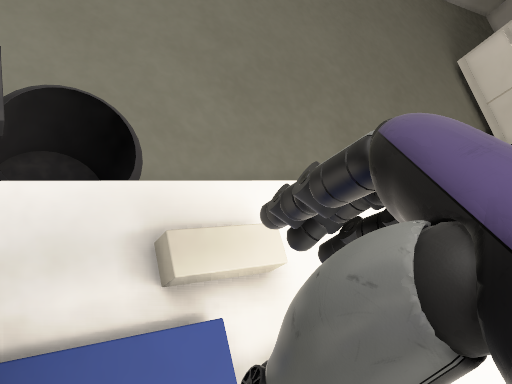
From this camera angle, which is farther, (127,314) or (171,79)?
(171,79)

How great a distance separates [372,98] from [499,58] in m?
1.016

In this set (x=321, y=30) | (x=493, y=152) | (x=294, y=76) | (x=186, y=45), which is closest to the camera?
(x=493, y=152)

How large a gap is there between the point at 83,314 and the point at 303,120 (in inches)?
61.93

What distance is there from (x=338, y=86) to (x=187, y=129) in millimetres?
919

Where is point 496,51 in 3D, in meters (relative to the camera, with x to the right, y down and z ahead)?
(1.461, -0.854, 2.642)

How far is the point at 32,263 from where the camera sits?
400 millimetres

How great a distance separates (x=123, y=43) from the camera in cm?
154.9

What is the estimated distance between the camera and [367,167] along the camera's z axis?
0.222m

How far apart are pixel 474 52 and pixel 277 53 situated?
1522mm

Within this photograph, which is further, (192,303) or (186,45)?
(186,45)

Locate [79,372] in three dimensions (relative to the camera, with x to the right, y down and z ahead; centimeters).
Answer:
(-14.2, 14.6, 35.1)

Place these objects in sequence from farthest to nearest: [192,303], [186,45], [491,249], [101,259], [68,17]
[186,45]
[68,17]
[192,303]
[101,259]
[491,249]

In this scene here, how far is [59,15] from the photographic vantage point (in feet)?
4.792

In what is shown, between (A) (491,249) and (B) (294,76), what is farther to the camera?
(B) (294,76)

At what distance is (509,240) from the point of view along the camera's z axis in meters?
0.105

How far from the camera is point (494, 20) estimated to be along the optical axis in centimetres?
360.2

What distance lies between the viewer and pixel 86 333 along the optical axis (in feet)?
1.305

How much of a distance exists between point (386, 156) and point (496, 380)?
0.639 meters

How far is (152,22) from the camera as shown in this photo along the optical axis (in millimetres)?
1666

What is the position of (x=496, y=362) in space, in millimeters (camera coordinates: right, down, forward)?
(58, 41, 105)

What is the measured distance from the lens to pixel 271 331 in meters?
0.496

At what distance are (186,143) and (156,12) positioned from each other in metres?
0.588
